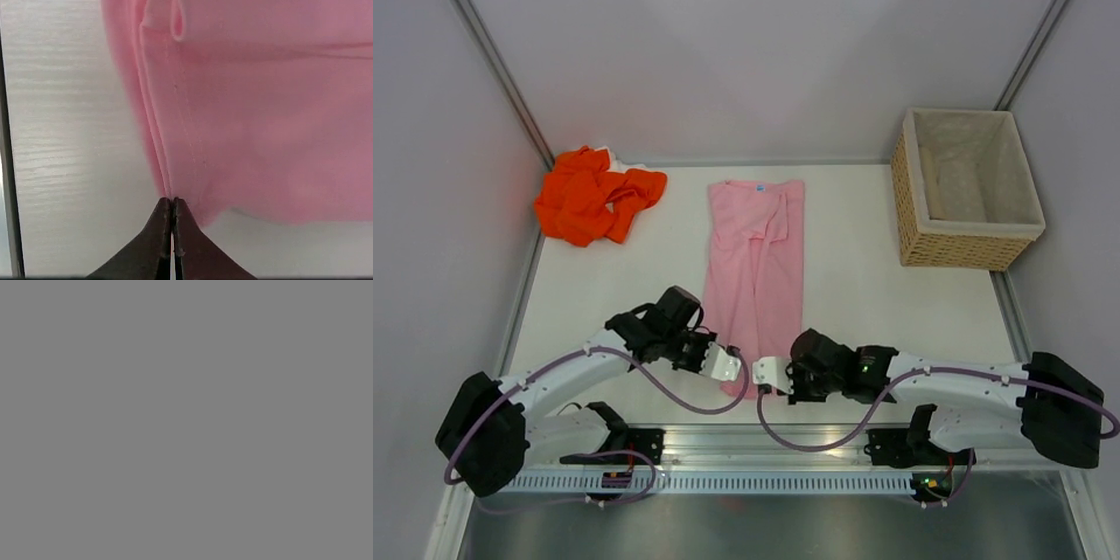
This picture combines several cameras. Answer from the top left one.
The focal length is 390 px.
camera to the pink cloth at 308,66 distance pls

18.6 cm

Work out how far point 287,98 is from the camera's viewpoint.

18.7 cm

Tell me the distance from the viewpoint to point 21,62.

17.2 cm

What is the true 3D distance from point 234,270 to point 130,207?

11.4 cm

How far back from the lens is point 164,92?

17.9 cm

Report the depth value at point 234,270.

8.4 cm

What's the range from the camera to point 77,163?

18.3 cm

